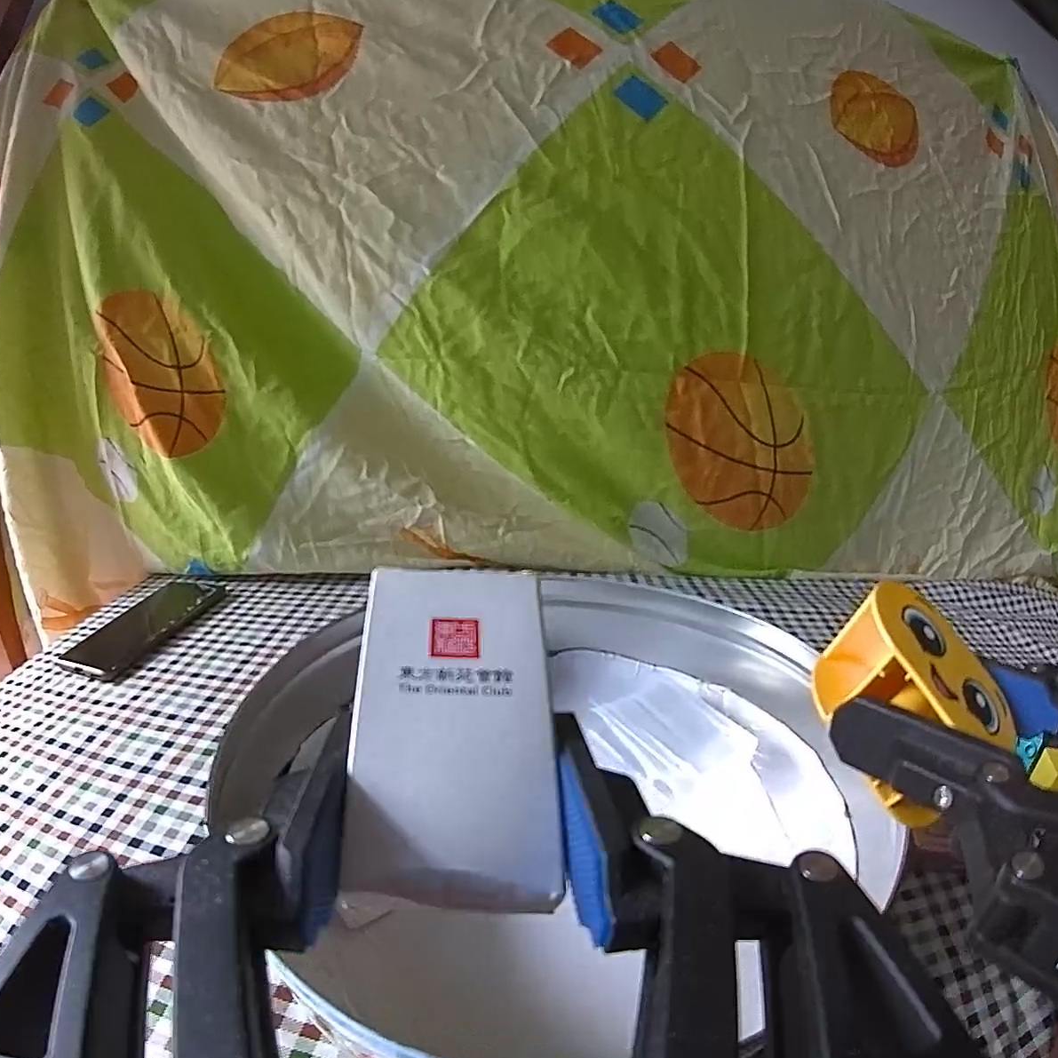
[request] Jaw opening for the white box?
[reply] ~1.5 inches
